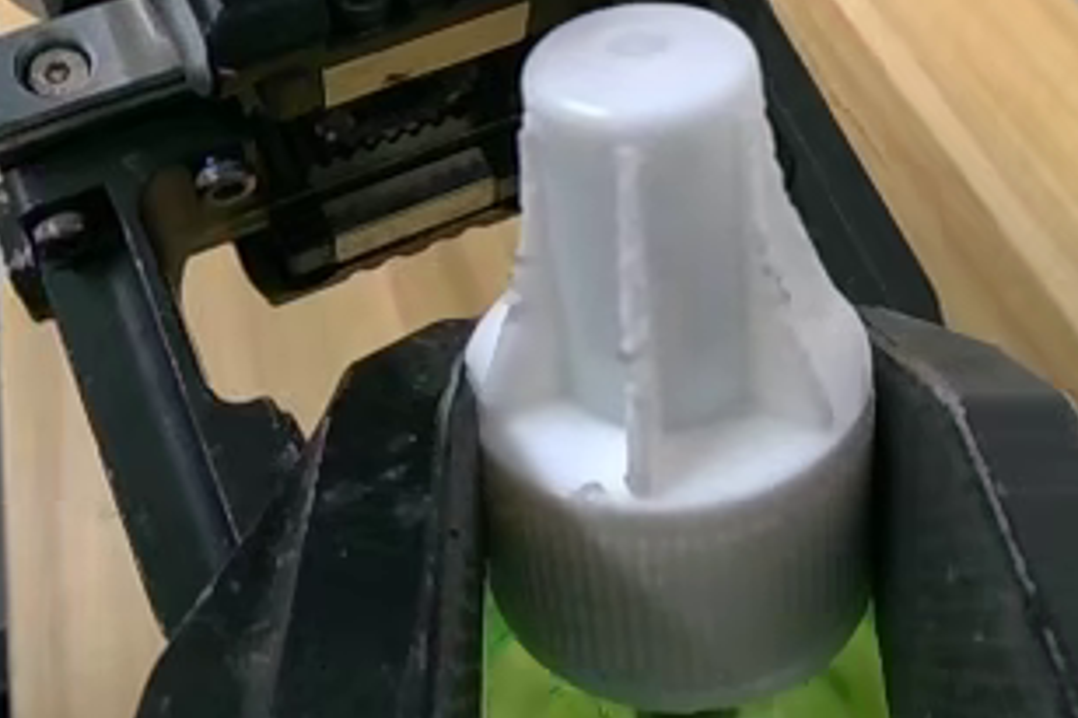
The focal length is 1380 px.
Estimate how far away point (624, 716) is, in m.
0.093
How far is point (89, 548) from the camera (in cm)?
29.6
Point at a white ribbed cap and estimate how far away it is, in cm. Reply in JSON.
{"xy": [670, 362], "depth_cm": 7.9}
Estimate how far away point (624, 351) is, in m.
0.079
